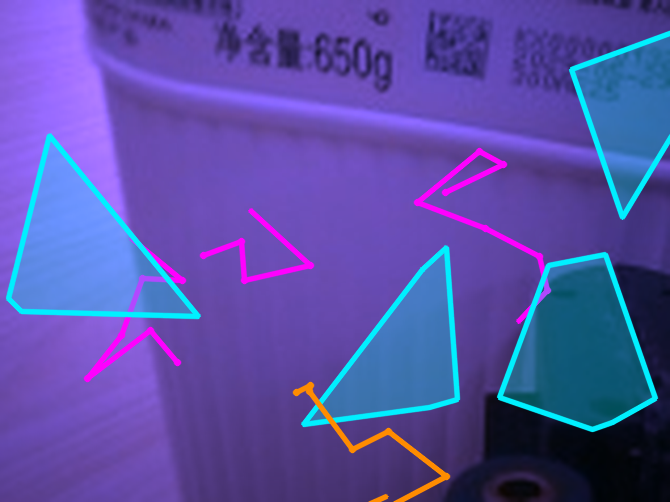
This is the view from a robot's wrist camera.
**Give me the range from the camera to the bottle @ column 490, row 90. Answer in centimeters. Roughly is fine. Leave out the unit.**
12

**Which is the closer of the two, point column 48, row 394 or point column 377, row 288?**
point column 377, row 288

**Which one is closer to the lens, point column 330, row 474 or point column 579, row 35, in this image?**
point column 579, row 35

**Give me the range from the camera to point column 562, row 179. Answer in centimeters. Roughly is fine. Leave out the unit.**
10

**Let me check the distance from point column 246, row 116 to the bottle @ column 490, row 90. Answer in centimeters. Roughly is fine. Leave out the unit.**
3

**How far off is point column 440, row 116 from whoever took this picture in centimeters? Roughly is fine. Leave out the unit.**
12

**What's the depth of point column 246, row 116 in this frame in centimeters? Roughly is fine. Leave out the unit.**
13

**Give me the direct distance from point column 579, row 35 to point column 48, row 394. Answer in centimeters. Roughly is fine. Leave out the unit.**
21

